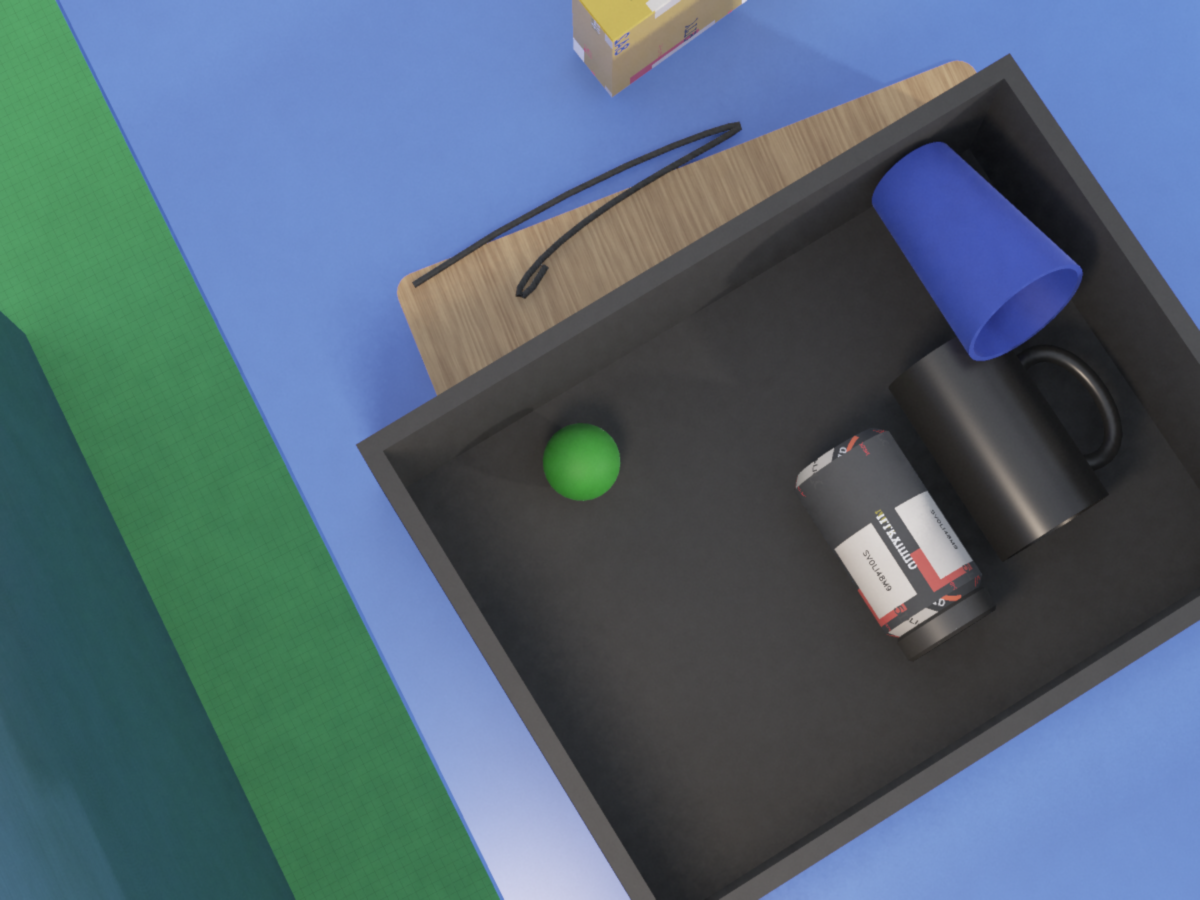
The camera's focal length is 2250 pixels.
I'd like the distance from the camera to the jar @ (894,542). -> Estimated at 1.20 m.
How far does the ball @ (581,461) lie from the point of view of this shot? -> It's roughly 1.22 m from the lens.
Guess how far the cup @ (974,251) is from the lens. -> 1.16 m, roughly.
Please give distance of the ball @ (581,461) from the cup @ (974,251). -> Approximately 0.24 m.
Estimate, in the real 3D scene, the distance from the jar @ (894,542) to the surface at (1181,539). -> Looks like 0.18 m.
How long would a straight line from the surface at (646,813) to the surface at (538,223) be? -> Roughly 0.34 m in a straight line.
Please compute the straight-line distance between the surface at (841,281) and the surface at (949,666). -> Best guess: 0.23 m.
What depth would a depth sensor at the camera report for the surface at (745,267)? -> The surface at (745,267) sits about 1.25 m away.
